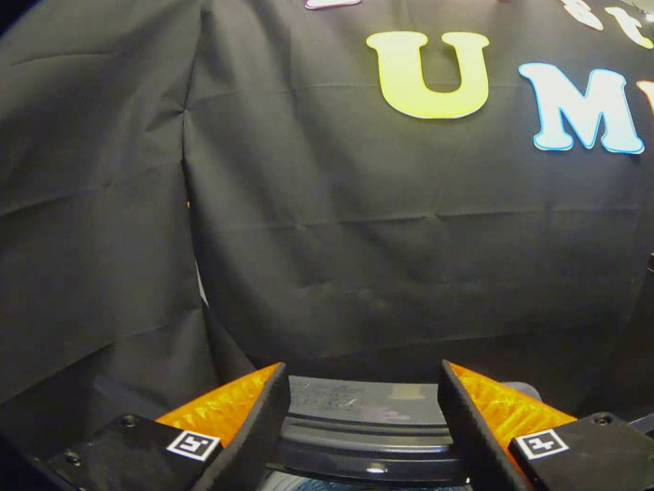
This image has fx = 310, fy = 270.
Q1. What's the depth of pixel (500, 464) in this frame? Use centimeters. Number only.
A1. 5.3

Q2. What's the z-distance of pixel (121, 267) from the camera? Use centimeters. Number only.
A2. 54.2

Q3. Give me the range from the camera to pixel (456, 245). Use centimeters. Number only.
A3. 70.5

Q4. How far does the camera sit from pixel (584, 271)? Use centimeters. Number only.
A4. 61.1

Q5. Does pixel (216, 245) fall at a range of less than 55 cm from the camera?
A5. No

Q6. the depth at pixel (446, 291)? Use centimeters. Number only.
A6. 72.5

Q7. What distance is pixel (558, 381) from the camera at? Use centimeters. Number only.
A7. 68.2

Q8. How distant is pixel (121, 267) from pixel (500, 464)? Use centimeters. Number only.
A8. 68.9

